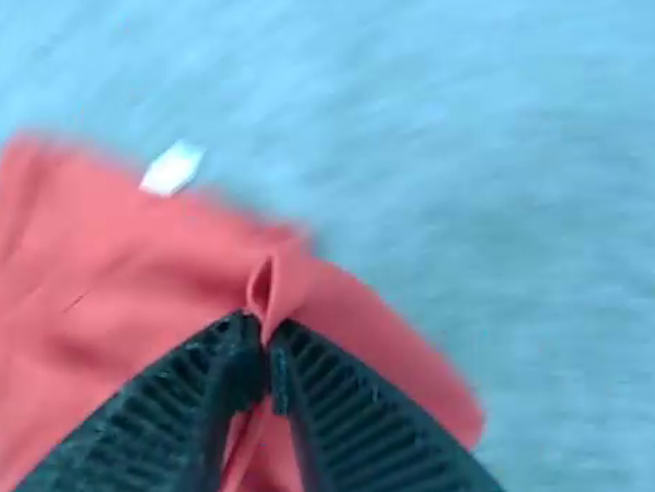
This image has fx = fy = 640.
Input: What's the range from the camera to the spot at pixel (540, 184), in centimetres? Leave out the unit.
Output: 32.3
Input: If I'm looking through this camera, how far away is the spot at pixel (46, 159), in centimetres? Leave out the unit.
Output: 30.1
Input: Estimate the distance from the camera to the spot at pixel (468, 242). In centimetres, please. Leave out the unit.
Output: 31.5
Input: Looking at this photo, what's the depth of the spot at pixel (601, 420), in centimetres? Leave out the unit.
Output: 31.0
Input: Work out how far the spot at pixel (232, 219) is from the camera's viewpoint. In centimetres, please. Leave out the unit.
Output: 29.6
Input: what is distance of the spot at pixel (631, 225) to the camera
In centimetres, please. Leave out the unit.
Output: 32.5
